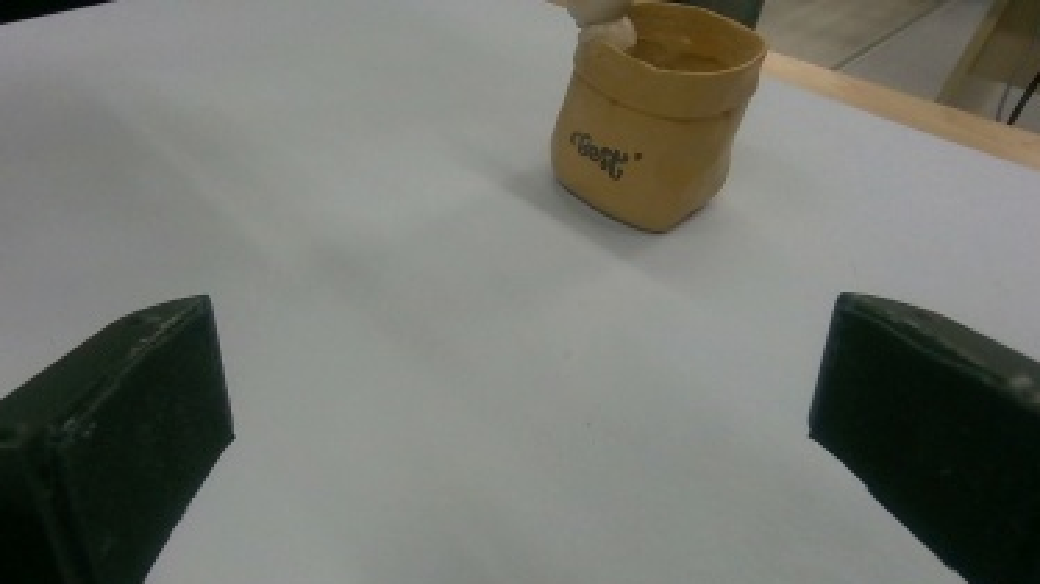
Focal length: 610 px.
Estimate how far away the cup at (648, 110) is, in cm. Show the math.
Actual size ≈ 7.2 cm
Edge pixels: (572, 84), (730, 138)
Size in the image = √((730 − 572)² + (138 − 84)²) = 167 px
Distance from the camera = focal length × actual size / size in the image = 610 × 7.2 / 167 = 26.3 cm
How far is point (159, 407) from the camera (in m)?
0.071
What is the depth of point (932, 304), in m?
0.252
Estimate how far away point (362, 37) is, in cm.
45.6
